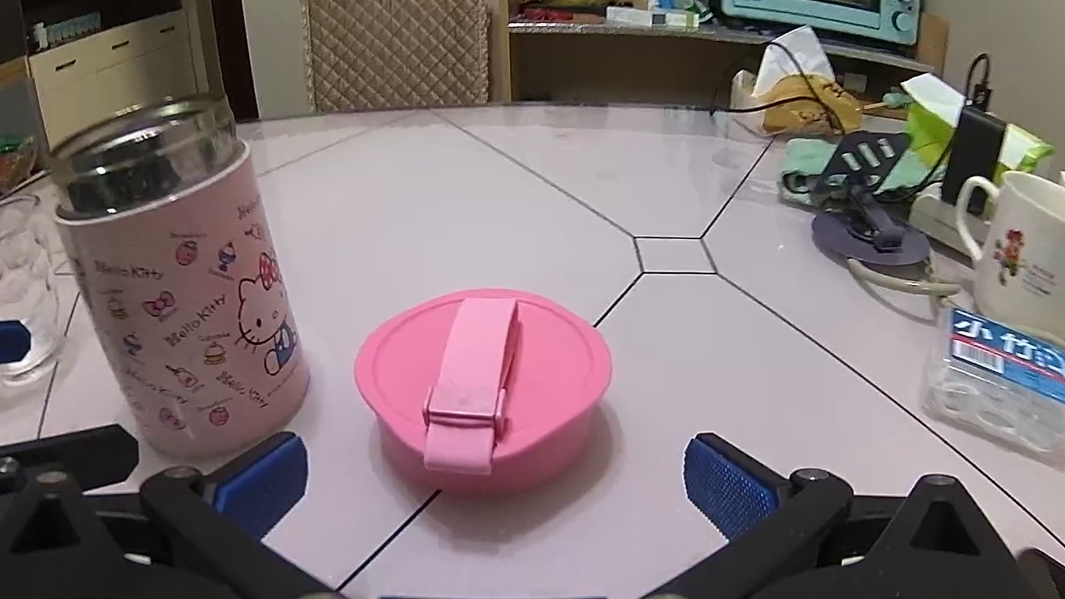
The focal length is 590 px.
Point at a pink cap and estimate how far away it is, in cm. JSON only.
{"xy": [485, 386], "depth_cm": 17.8}
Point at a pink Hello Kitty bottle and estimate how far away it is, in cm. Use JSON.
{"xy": [160, 215], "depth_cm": 16.4}
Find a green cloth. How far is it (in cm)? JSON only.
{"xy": [805, 158], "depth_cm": 39.1}
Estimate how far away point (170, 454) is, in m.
0.21
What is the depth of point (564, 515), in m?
0.19
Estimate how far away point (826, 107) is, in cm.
49.5
